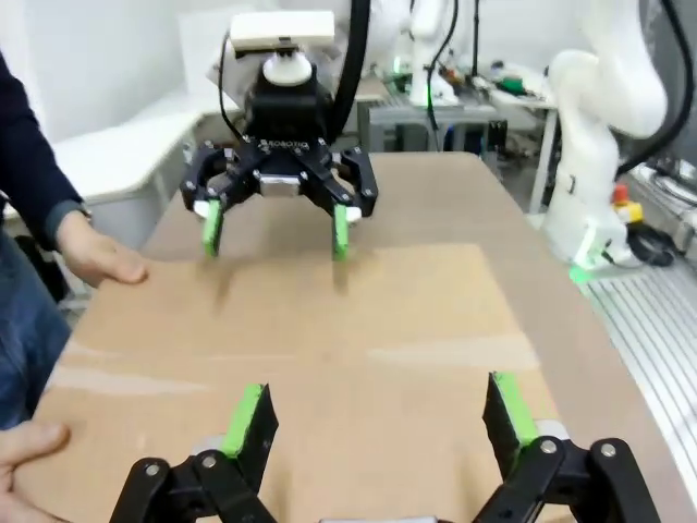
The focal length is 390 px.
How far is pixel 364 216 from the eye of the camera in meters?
0.280

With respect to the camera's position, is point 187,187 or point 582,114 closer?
point 187,187

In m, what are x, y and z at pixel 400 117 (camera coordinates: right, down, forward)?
(0.182, -0.680, 1.532)

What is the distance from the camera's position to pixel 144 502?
0.072 metres

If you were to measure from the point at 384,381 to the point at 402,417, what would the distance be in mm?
26

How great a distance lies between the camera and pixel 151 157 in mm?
865

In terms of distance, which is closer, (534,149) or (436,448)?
(436,448)

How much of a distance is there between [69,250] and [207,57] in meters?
1.804

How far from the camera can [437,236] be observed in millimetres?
534

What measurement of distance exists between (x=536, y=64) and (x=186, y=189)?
10.789 feet

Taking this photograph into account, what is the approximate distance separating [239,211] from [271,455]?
1.598ft

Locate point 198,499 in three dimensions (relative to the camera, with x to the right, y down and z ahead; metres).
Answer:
(-0.041, 0.057, 0.087)

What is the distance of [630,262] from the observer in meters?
0.694

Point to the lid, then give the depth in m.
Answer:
(328, 328), 0.258 m

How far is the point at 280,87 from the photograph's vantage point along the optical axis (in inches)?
10.97

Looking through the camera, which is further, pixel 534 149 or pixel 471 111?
pixel 534 149

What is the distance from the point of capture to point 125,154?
0.910 meters

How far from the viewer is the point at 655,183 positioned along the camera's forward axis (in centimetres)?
76.7
